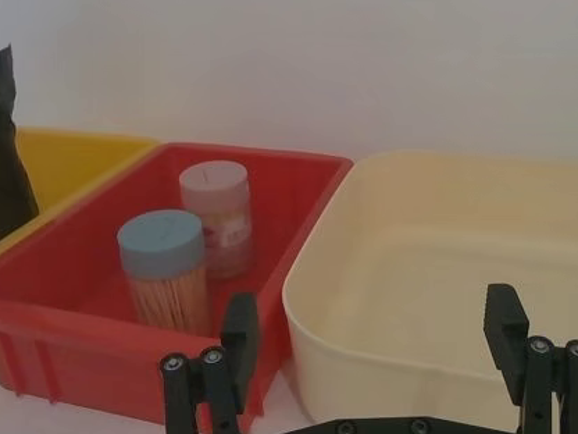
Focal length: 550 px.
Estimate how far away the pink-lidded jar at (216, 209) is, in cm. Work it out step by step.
True size ≈ 8.8 cm
Opposite edges: (211, 161), (225, 277)
Apparent size = √((225 - 211)² + (277 - 161)²) = 117 px
Distance = focal length × true size / apparent size = 550 × 8.8 / 117 = 41.4 cm
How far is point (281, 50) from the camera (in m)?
0.50
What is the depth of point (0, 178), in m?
0.41
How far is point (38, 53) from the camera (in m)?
0.58
